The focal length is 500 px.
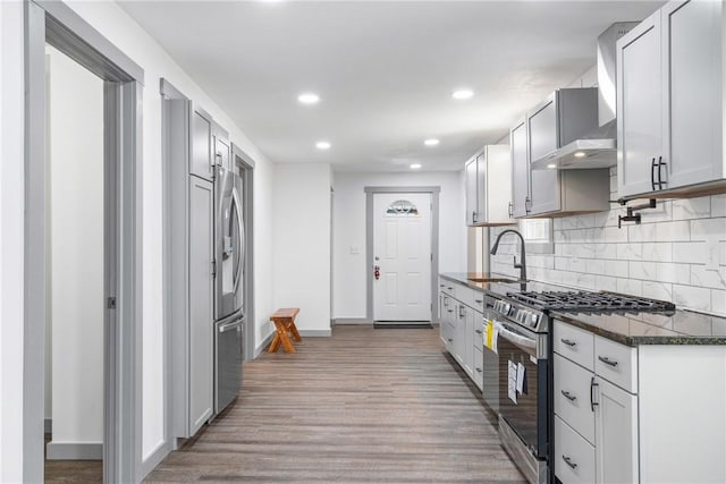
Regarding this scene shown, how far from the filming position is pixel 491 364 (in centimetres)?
339

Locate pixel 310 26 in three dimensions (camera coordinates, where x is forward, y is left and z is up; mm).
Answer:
(2732, 286, 1169)

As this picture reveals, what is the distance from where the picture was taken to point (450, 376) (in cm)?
481

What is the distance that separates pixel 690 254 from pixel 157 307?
9.34 feet

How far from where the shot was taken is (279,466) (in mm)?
2871

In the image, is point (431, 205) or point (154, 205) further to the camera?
point (431, 205)

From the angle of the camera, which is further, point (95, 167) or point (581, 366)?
point (95, 167)

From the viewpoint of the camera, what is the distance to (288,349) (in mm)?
5934

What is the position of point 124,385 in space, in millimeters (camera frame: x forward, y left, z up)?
(2586, 1226, -740)

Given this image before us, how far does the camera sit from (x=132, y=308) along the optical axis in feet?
8.50

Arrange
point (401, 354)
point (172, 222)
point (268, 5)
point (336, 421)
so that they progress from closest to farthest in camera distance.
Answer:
1. point (268, 5)
2. point (172, 222)
3. point (336, 421)
4. point (401, 354)

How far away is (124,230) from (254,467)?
150cm

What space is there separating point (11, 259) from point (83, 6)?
117 cm

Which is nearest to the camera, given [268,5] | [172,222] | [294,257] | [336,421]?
[268,5]

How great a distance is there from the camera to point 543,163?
9.95 ft

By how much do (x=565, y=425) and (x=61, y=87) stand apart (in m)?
3.23

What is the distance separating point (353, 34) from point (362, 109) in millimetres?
1546

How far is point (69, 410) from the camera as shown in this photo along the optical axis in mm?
2875

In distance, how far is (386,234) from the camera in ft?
26.8

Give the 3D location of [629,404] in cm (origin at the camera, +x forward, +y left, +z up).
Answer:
(179, -95, -58)

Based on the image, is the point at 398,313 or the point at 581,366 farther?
the point at 398,313

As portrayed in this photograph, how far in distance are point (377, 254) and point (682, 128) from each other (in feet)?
20.7

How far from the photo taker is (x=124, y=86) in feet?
8.59
